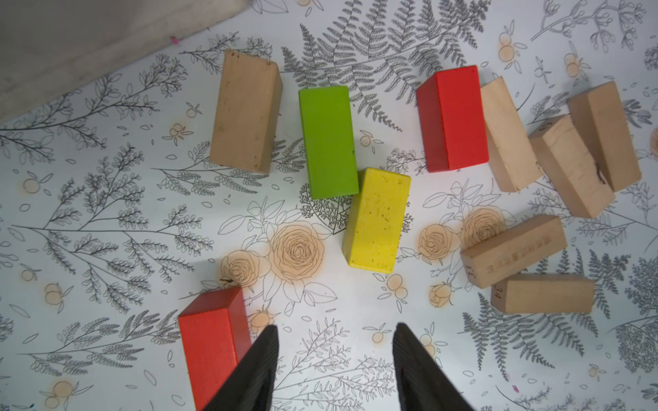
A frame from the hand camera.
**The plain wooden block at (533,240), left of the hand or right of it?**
Right

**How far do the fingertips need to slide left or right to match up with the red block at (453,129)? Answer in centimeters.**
Right 7.7 centimeters

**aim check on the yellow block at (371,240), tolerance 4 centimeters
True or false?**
True

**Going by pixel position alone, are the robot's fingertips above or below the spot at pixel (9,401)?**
Above

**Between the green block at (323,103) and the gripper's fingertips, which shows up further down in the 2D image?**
The gripper's fingertips

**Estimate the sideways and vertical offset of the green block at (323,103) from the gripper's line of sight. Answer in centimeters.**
Left 0.5 centimeters; up 7.6 centimeters

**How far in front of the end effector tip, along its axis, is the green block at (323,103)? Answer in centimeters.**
8.4 centimeters

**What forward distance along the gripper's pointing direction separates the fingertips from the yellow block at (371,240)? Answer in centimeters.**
5.7 centimeters

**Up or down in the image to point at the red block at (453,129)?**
Up

